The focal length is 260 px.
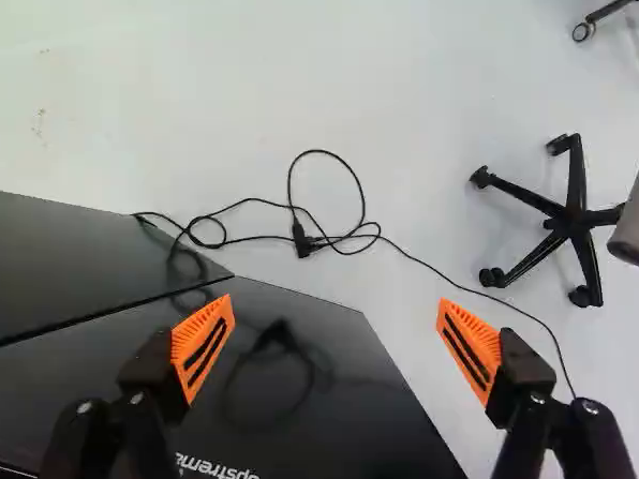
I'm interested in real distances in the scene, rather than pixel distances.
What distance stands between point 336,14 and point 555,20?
91.9 cm

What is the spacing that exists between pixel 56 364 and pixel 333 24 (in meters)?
1.224

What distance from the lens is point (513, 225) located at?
93.9cm

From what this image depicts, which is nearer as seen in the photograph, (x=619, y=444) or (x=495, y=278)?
(x=619, y=444)

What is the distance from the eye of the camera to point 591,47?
987mm

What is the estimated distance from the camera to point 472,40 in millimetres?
981

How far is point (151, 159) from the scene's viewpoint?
957 mm

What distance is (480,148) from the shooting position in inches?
37.64

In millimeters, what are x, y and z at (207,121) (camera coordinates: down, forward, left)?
(-423, 962, 402)

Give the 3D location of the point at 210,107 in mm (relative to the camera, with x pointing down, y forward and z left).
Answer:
(-475, 965, 391)

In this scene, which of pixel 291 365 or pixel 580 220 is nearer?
pixel 291 365

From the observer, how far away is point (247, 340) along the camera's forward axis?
15.31 inches

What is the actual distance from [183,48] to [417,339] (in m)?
1.371

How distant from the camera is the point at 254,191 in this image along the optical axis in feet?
3.107

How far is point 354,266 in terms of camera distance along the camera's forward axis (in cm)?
93.2

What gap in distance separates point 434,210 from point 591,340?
2.685 ft

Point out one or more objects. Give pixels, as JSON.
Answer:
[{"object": "black cable", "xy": [305, 238]}]

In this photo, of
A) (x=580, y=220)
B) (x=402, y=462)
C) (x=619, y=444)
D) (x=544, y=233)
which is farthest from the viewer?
(x=544, y=233)
